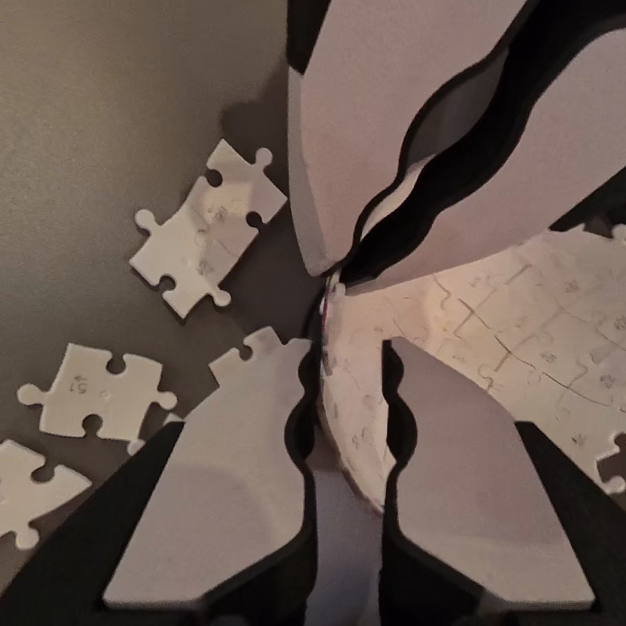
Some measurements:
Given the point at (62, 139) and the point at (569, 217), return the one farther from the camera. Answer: the point at (62, 139)
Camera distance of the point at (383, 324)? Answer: 17 cm
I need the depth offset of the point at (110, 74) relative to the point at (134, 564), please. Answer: 10 cm
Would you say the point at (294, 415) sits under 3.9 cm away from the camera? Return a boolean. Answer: false
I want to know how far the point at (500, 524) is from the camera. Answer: 7 cm
